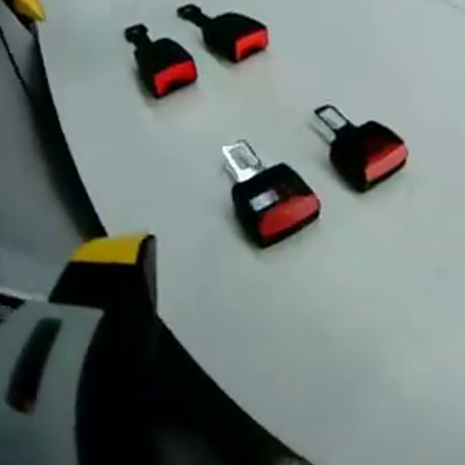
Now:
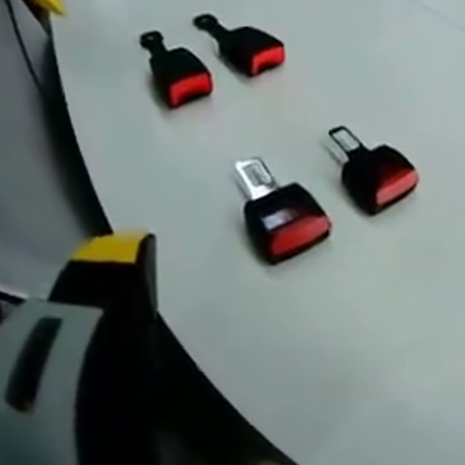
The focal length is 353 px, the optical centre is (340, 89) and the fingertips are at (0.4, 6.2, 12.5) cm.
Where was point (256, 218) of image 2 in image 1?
[244, 200]
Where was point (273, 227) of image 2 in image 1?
[261, 209]
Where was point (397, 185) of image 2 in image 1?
[386, 160]
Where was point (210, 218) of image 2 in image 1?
[198, 205]
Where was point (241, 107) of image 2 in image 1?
[227, 92]
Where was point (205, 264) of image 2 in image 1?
[194, 251]
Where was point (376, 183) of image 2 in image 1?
[364, 160]
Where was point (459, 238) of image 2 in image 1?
[452, 214]
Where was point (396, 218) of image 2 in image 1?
[386, 195]
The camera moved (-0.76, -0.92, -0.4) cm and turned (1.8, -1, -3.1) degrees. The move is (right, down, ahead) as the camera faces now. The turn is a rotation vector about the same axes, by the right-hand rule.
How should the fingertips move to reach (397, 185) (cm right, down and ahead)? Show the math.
Match in image 1: (386, 160)
Lens distortion: too large to triangulate
Depth by eye ≈ 26.4 cm
Right of the camera ≈ 4.4 cm
Down from the camera ≈ 7.4 cm
From the fingertips = (right, down, depth) − fingertips = (4.4, 7.4, 26.4) − (0.4, 6.2, 12.5) = (4.0, 1.2, 13.9) cm
Between the fingers? no
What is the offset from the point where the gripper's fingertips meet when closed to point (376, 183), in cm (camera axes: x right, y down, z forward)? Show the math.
Match in image 1: (364, 160)
Lens distortion: small
Without the rotation = (364, 160) rotated by (-1.8, 1, 3.1) degrees = (366, 173)
Shift in x = 366 − 376 = -10 px
Pixels from centre = 366 − 340 = 26 px
Depth = (focal length × move right − pixels from centre × move ahead) / shift = (353 × (-0.76) − 26 × (-0.4)) / (-10) = (-268.28 − (-10.4)) / (-10) = -257.88 / (-10) = 25.8 cm
Right of the camera ≈ 2.7 cm
Down from the camera ≈ 7.1 cm
From the fingertips = (right, down, depth) − fingertips = (2.7, 7.1, 25.8) − (0.4, 6.2, 12.5) = (2.3, 0.9, 13.3) cm
Between the fingers? no
